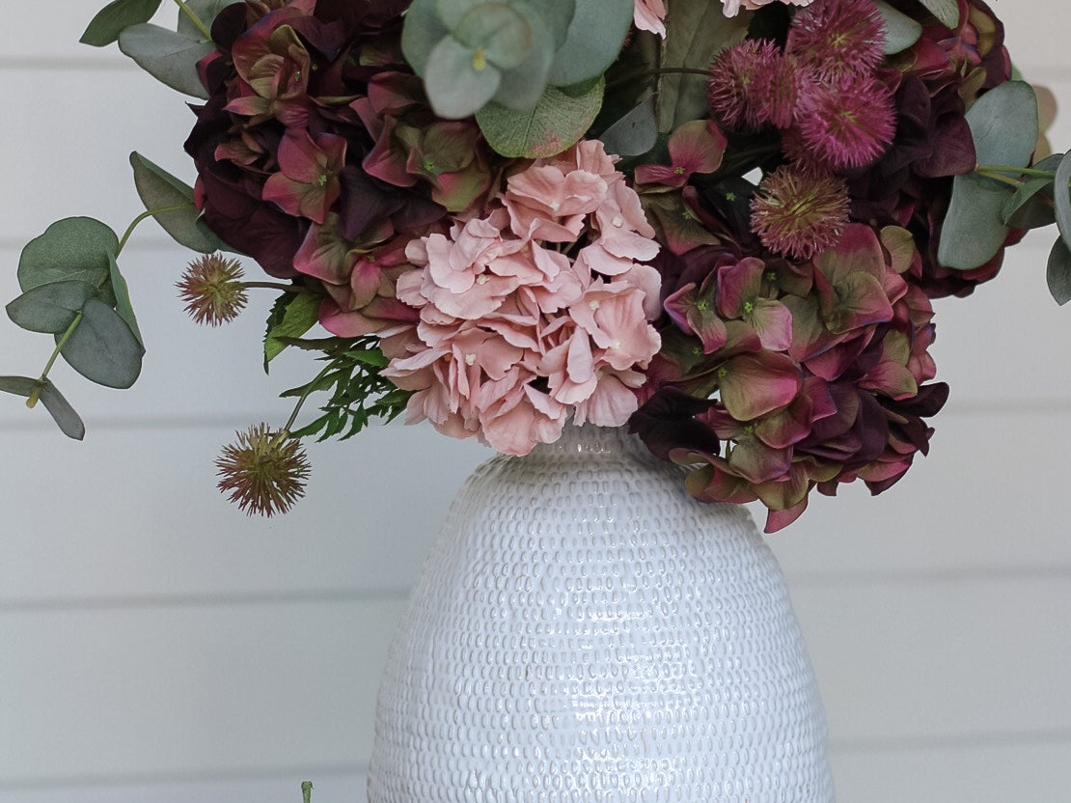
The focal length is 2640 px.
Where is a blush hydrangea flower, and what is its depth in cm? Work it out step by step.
Position in the image: (534, 308)
Edge pixels: (441, 430), (622, 182)
Size in the image = √((622 - 441)² + (430 - 182)²) = 307 px
Real size ≈ 12.1 cm
Depth = focal length × real size / size in the image = 2640 × 12.1 / 307 = 104.1 cm
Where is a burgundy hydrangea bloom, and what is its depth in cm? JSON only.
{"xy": [334, 128], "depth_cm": 104.0}
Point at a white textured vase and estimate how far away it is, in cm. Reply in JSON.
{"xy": [602, 729], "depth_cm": 107.3}
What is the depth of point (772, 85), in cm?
102.9
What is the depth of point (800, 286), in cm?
106.1
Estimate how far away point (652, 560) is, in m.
1.100
